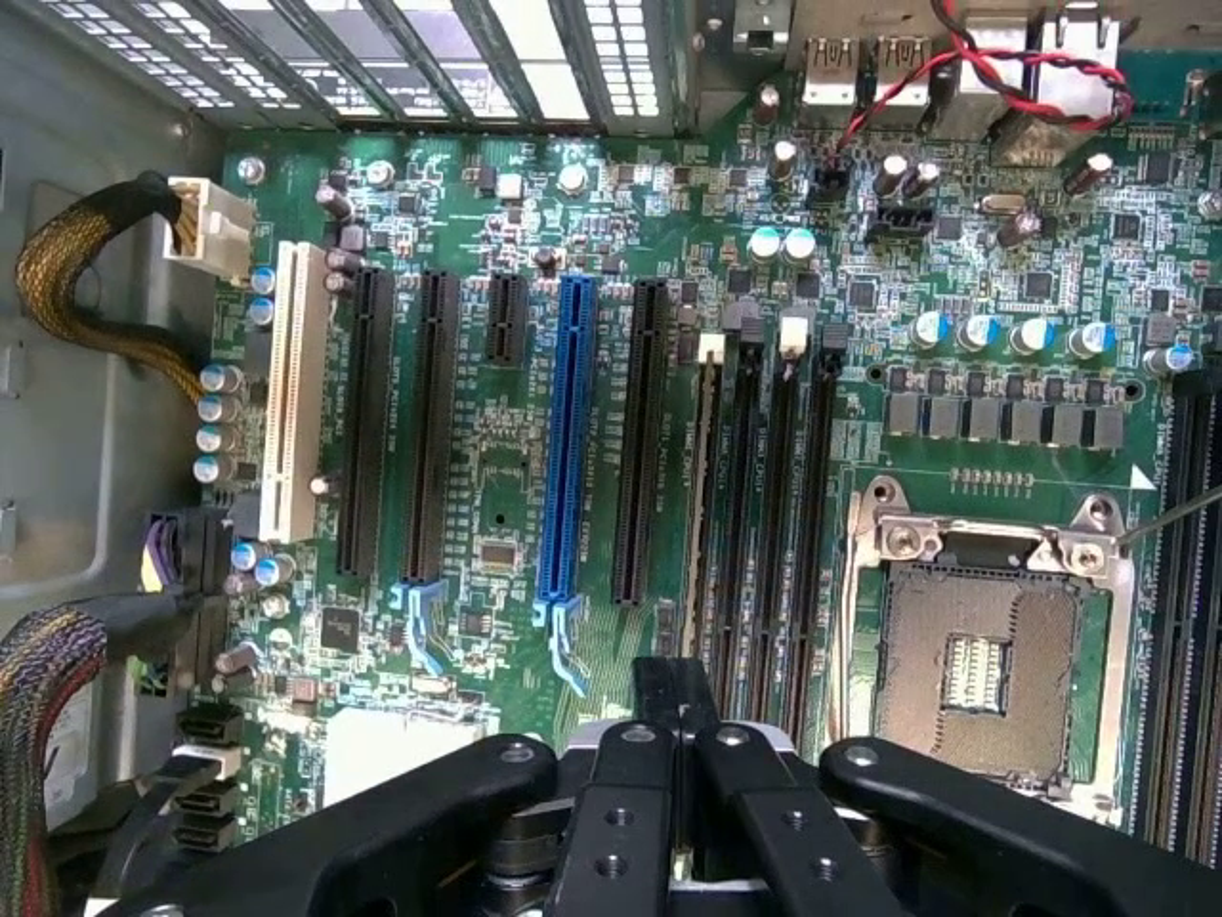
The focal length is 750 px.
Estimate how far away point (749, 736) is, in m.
0.11
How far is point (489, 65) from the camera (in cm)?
18.2
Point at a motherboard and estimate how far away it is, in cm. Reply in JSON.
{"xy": [514, 480], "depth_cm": 22.1}
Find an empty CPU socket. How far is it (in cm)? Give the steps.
Pixel: (976, 660)
Opposite edges: (881, 662), (1069, 680)
Apparent size = √((1069 − 881)² + (680 − 662)²) = 189 px
Real size ≈ 4.9 cm
Depth = focal length × real size / apparent size = 750 × 4.9 / 189 = 19.4 cm
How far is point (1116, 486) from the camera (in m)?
0.20
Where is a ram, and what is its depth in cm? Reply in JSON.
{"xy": [701, 499], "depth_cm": 21.0}
